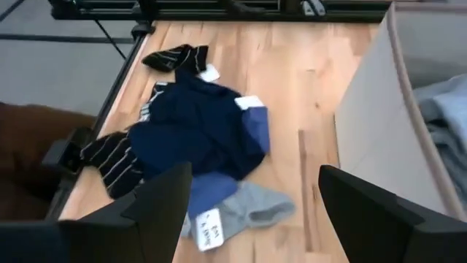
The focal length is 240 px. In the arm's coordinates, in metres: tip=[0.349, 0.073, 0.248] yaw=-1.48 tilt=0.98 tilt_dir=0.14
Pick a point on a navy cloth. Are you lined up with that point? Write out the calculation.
Navy cloth: pixel (193, 131)
Where the gripper would land if lowered vertically: (255, 256)
Gap right in the image ~ -0.091 m
Gap up in the image ~ 0.174 m
Image right, in the arm's axes = (cos(yaw), sin(yaw)) = (cos(-1.48), sin(-1.48)) = (0.091, -0.996)
Image up, in the arm's axes = (-sin(yaw), cos(yaw)) = (0.996, 0.091)
Move = gap right * image right + gap up * image up = -0.091 * (0.091, -0.996) + 0.174 * (0.996, 0.091) = (0.165, 0.106) m
New position = tip + move = (0.349, 0.073) + (0.165, 0.106) = (0.514, 0.179) m
Distance to move = sqrt(0.165**2 + 0.106**2) = 0.196 m
Lined up (within 0.02 m)? 0.196 >= 0.02, so no
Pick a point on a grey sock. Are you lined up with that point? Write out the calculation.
Grey sock: pixel (258, 207)
Where the gripper would land if lowered vertically: (255, 256)
Gap right in the image ~ 0.007 m
Gap up in the image ~ 0.058 m
Image right, in the arm's axes = (cos(yaw), sin(yaw)) = (cos(-1.48), sin(-1.48)) = (0.091, -0.996)
Image up, in the arm's axes = (-sin(yaw), cos(yaw)) = (0.996, 0.091)
Move = gap right * image right + gap up * image up = 0.007 * (0.091, -0.996) + 0.058 * (0.996, 0.091) = (0.058, -0.002) m
New position = tip + move = (0.349, 0.073) + (0.058, -0.002) = (0.407, 0.071) m
Distance to move = sqrt(0.058**2 + (-0.002)**2) = 0.058 m
Lined up (within 0.02 m)? 0.058 >= 0.02, so no
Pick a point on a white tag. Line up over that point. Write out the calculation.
White tag: pixel (209, 234)
Where the gripper would land if lowered vertically: (255, 256)
Gap right in the image ~ -0.061 m
Gap up in the image ~ 0.025 m
Image right, in the arm's axes = (cos(yaw), sin(yaw)) = (cos(-1.48), sin(-1.48)) = (0.091, -0.996)
Image up, in the arm's axes = (-sin(yaw), cos(yaw)) = (0.996, 0.091)
Move = gap right * image right + gap up * image up = -0.061 * (0.091, -0.996) + 0.025 * (0.996, 0.091) = (0.019, 0.063) m
New position = tip + move = (0.349, 0.073) + (0.019, 0.063) = (0.368, 0.136) m
Distance to move = sqrt(0.019**2 + 0.063**2) = 0.066 m
Already lined up (within 0.02 m)? 0.066 >= 0.02, so no
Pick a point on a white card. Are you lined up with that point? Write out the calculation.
White card: pixel (249, 101)
Where the gripper would land if lowered vertically: (255, 256)
Gap right in the image ~ 0.002 m
Gap up in the image ~ 0.260 m
Image right, in the arm's axes = (cos(yaw), sin(yaw)) = (cos(-1.48), sin(-1.48)) = (0.091, -0.996)
Image up, in the arm's axes = (-sin(yaw), cos(yaw)) = (0.996, 0.091)
Move = gap right * image right + gap up * image up = 0.002 * (0.091, -0.996) + 0.260 * (0.996, 0.091) = (0.259, 0.022) m
New position = tip + move = (0.349, 0.073) + (0.259, 0.022) = (0.608, 0.095) m
Distance to move = sqrt(0.259**2 + 0.022**2) = 0.260 m
Lined up (within 0.02 m)? 0.260 >= 0.02, so no
